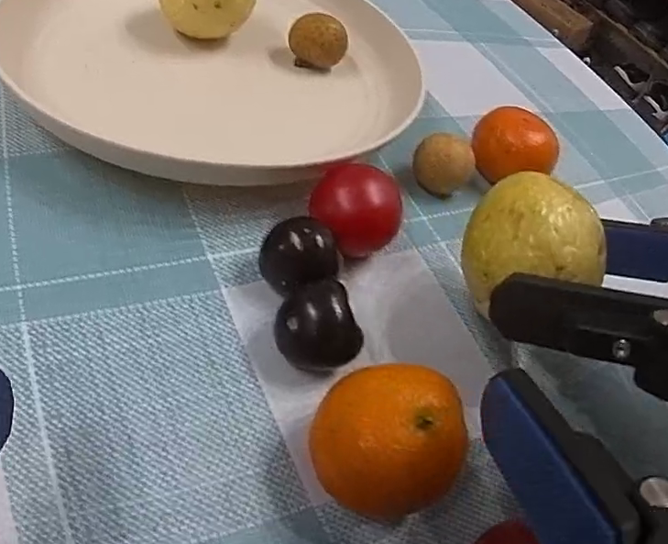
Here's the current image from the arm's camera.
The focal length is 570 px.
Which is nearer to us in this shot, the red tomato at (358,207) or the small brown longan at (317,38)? red tomato
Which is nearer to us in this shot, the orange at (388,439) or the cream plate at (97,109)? orange
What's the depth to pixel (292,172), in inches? 8.4
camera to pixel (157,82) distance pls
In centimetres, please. 25.8
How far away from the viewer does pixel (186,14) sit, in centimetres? 26.6
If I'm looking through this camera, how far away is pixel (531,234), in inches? 7.2
